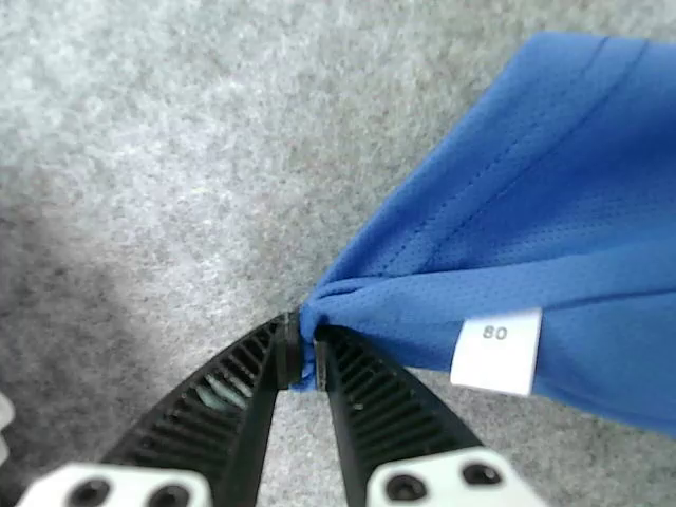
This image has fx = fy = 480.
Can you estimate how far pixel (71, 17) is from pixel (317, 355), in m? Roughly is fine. It's about 0.09 m.
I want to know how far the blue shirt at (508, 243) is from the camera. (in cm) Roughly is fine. 11 cm.
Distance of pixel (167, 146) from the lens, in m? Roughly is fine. 0.11 m, roughly.
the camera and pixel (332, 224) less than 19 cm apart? yes
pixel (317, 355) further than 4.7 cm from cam yes
